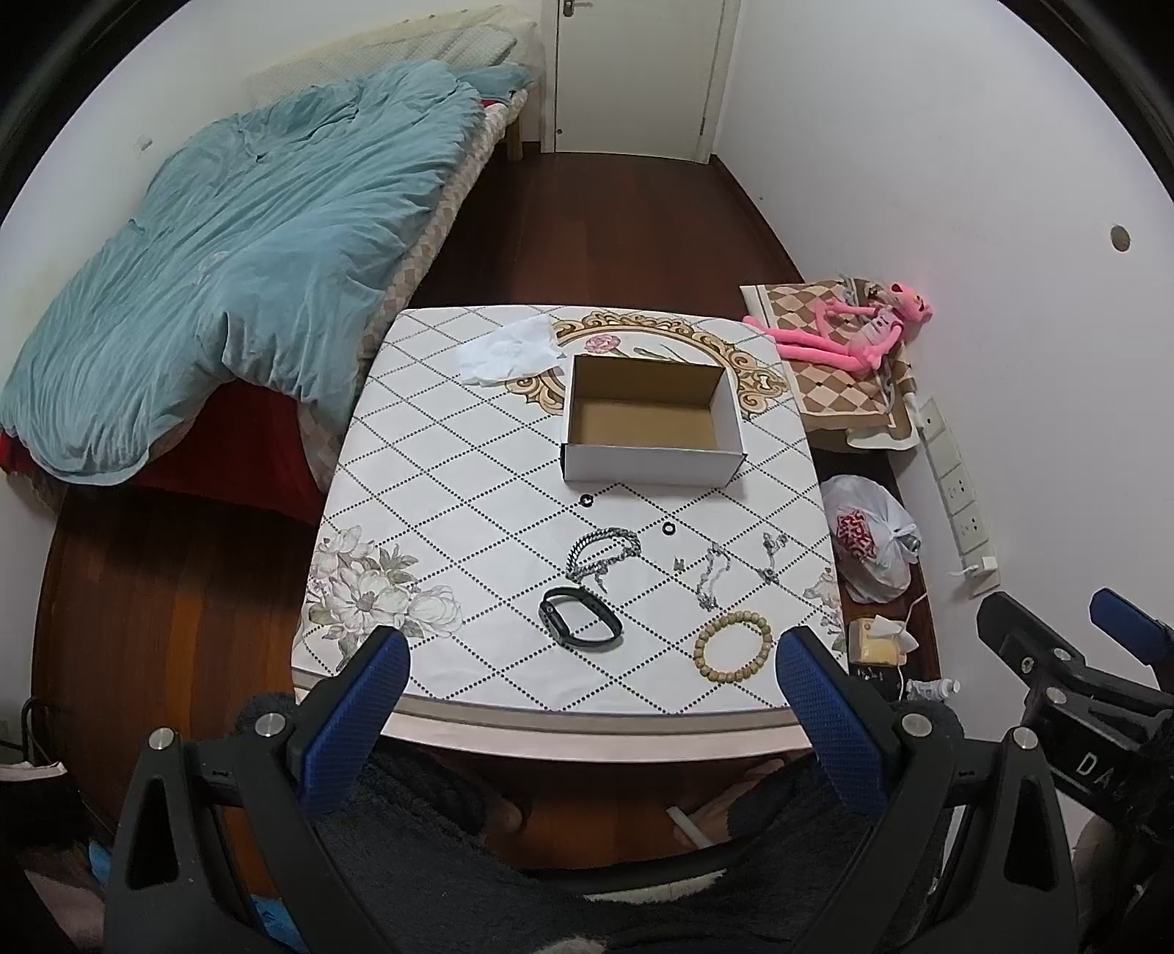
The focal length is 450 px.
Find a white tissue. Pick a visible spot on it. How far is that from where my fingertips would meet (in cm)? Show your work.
Where the fingertips would meet: pixel (588, 615), depth ~ 13.1 cm
White tissue: pixel (523, 349), depth ~ 54.7 cm
Forward = object depth - fingertip depth = 54.7 - 13.1 = 41.6 cm
Right of the fingertips ~ -8.3 cm
Down from the fingertips ~ -22.4 cm
Total distance = sqrt(forward**2 + right**2 + down**2) = sqrt(41.6**2 + (-8.3)**2 + (-22.4)**2) = 48.0 cm
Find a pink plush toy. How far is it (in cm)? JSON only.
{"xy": [899, 310], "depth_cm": 77.1}
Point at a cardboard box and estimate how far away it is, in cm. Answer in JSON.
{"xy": [637, 419], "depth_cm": 51.1}
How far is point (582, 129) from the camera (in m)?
1.783
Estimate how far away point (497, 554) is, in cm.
43.0
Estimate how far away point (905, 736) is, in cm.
6.1
